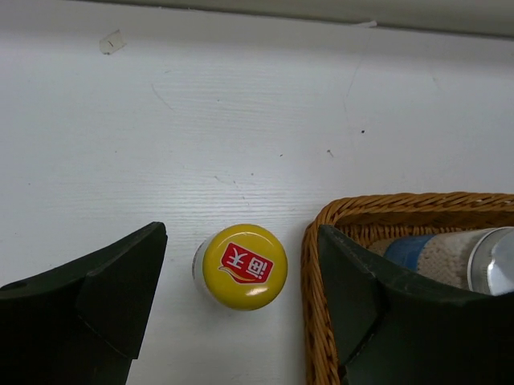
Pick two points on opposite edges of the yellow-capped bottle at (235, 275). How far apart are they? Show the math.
Actual size ~ 3.3 cm
Edge pixels: (217, 301), (267, 230)
Size in pixels = sqrt((267 - 217)**2 + (301 - 230)**2) = 87 px
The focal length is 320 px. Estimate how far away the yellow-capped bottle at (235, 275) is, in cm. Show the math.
Distance from the camera = focal length * actual size / size in pixels = 320 * 3.3 / 87 = 12.1 cm
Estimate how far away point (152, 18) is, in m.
0.355
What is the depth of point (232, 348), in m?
0.285
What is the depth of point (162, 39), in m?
0.350
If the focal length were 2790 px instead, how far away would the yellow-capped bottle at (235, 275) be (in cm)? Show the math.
Distance from the camera = focal length * actual size / size in pixels = 2790 * 3.3 / 87 = 105.8 cm
